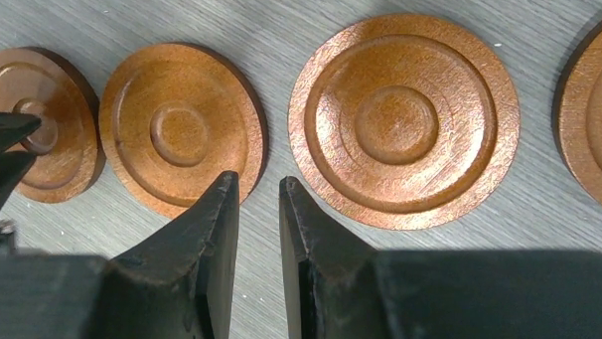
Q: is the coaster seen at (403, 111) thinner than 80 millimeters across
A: No.
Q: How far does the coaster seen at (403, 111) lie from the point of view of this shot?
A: 213 millimeters.
